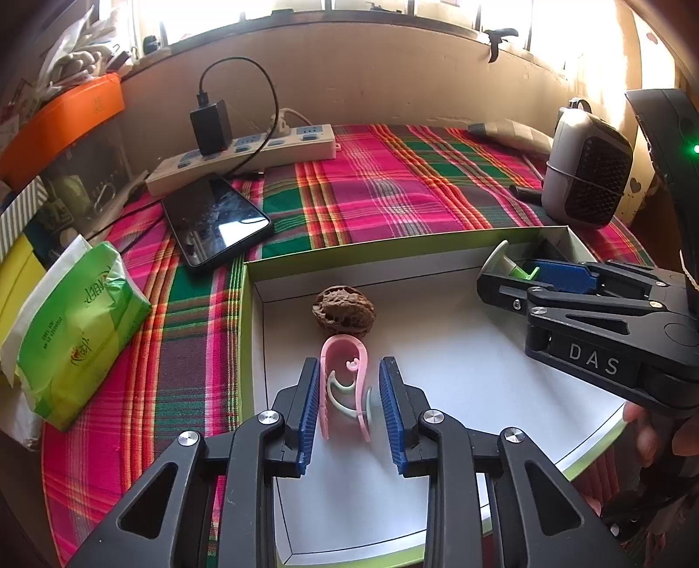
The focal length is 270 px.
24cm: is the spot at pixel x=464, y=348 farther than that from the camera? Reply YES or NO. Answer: NO
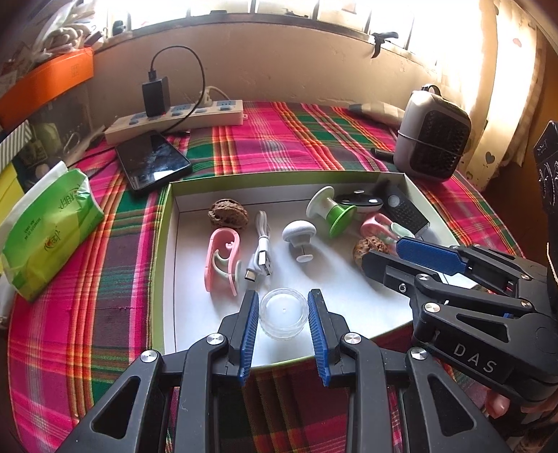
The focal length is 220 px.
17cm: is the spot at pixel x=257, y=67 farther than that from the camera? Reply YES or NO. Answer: YES
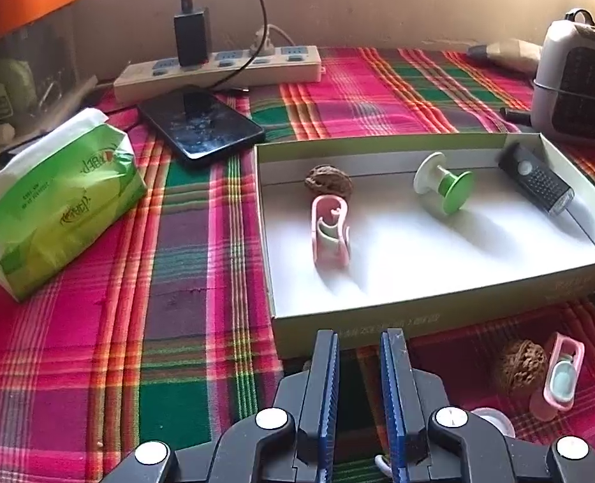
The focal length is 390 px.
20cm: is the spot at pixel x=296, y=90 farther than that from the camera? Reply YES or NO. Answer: YES
